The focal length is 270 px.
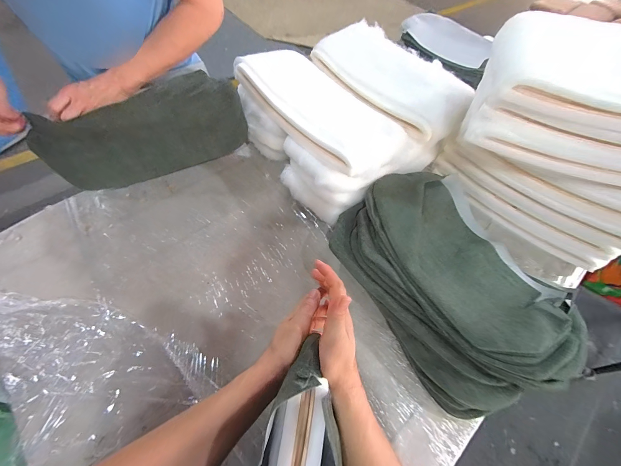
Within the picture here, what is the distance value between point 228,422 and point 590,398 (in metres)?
1.724

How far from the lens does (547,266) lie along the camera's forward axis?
683 mm

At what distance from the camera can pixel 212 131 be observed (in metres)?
0.701

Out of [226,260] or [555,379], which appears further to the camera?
[226,260]

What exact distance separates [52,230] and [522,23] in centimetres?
107.6

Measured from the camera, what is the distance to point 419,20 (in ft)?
3.361

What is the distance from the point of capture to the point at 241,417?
1.082ft

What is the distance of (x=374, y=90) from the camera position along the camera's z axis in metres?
0.729

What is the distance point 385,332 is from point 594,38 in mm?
649

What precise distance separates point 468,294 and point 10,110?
978 millimetres

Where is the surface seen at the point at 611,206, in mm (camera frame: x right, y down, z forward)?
(652, -57, 574)

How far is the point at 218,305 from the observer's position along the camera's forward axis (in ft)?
1.920

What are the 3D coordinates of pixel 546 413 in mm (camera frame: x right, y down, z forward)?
(1037, 792, 1169)

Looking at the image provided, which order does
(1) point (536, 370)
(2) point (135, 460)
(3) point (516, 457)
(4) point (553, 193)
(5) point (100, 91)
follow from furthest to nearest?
(3) point (516, 457) → (4) point (553, 193) → (5) point (100, 91) → (1) point (536, 370) → (2) point (135, 460)

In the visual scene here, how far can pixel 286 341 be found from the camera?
36.3cm

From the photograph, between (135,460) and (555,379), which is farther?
(555,379)

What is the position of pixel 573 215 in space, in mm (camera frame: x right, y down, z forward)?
(623, -40, 628)

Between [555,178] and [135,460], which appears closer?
[135,460]

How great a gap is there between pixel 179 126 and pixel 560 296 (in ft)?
3.022

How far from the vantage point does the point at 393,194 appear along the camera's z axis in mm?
619

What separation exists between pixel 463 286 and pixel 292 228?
0.418 meters

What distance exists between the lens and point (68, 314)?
542 millimetres

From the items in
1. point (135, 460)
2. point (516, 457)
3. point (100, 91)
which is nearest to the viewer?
point (135, 460)
